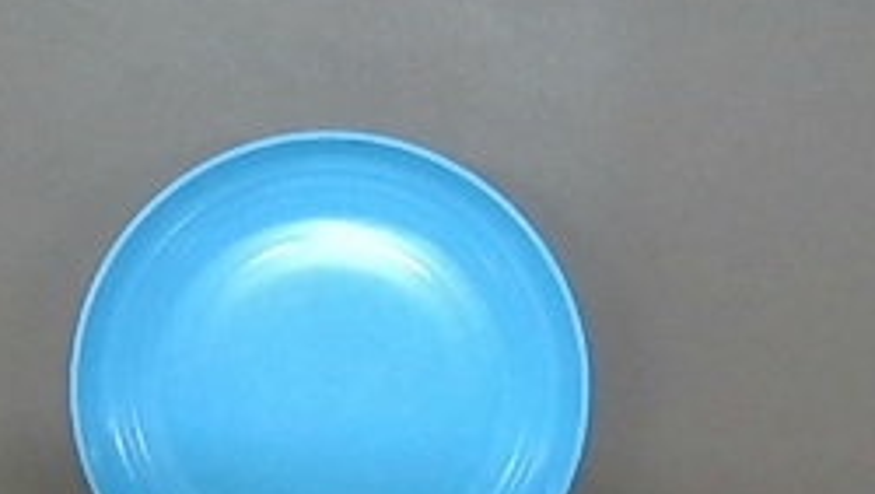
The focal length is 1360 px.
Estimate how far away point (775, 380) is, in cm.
54.8
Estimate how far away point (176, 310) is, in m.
0.53
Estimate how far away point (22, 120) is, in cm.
52.0
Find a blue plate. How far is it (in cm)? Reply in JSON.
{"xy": [327, 387], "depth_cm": 53.6}
